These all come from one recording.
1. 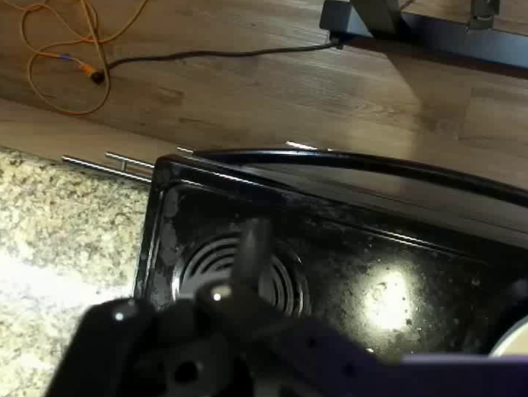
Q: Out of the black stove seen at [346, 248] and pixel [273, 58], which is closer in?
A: The black stove seen at [346, 248] is closer.
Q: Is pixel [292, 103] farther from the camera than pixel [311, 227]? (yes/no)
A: yes
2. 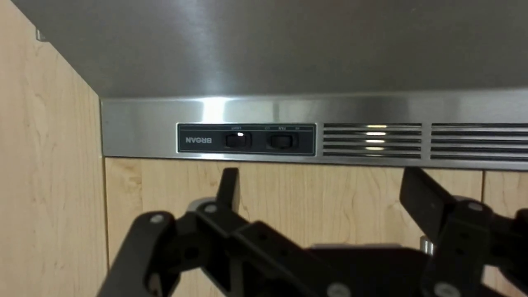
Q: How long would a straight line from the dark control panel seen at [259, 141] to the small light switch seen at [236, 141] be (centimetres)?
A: Looks like 2.4 centimeters.
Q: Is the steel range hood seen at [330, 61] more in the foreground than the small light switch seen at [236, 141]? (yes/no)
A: yes
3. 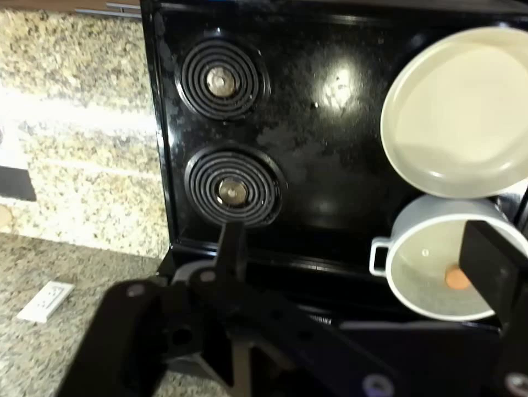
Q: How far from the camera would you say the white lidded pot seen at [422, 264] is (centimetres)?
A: It's roughly 77.5 centimeters from the lens.
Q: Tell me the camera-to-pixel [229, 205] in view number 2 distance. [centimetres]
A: Pixel [229, 205] in view number 2 sits about 12.4 centimeters away.
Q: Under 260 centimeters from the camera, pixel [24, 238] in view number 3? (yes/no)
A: yes
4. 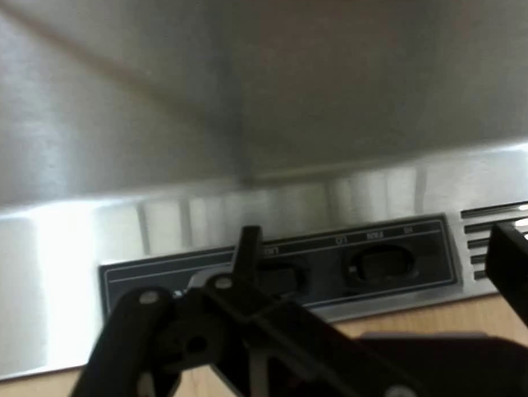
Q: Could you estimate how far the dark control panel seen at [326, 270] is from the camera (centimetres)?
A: 17.4 centimeters, roughly.
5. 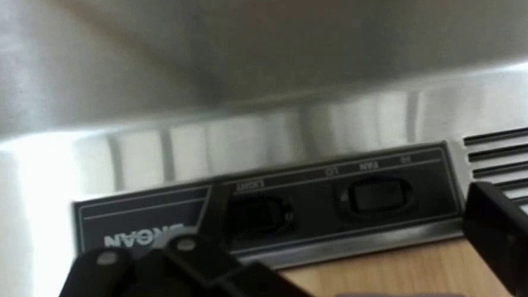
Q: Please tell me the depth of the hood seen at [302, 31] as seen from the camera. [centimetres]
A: 14.3 centimeters.
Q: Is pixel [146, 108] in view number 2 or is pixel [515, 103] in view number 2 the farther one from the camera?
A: Pixel [146, 108] in view number 2 lies farther out.
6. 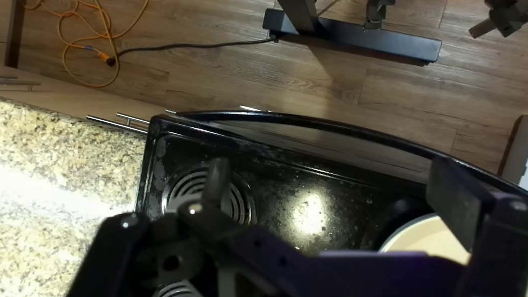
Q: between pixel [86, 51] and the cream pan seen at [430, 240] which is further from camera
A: I'd go with pixel [86, 51].
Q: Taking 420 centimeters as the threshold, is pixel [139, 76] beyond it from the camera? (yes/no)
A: no
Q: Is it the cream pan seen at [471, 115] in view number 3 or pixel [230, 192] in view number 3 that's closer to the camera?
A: The cream pan seen at [471, 115] in view number 3 is in front.
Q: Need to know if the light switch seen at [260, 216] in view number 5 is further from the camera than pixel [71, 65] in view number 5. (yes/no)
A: yes
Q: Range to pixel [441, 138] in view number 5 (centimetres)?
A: Somewhere near 17.1 centimeters.
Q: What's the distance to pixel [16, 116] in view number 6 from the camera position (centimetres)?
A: It's about 80.7 centimeters away.
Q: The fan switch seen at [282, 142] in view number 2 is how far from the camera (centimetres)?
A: Its depth is about 28.8 centimeters.
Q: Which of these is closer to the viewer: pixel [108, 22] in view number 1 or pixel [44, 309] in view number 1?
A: Pixel [44, 309] in view number 1 is closer.
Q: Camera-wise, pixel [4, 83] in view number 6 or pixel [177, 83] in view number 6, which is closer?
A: Pixel [4, 83] in view number 6 is closest.
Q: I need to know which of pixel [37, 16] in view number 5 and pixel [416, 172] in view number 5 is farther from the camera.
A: Pixel [416, 172] in view number 5 is farther.
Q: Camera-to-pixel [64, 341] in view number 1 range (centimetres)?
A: It's roughly 84.8 centimeters from the lens.
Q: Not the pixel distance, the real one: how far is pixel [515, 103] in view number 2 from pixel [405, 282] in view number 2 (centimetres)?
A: It's about 22.7 centimeters.
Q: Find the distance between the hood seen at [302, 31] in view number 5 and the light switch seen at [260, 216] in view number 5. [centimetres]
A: Straight line: 6.9 centimeters.
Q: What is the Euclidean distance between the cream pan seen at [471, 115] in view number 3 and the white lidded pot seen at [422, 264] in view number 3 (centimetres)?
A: I'd say 29.1 centimeters.
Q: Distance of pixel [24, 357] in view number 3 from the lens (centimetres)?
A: It's 84.4 centimeters away.
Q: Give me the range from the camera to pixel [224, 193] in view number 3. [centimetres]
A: Its depth is about 88.5 centimeters.
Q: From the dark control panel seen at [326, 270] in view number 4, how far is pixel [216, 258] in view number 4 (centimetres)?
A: That's roughly 4.6 centimeters.
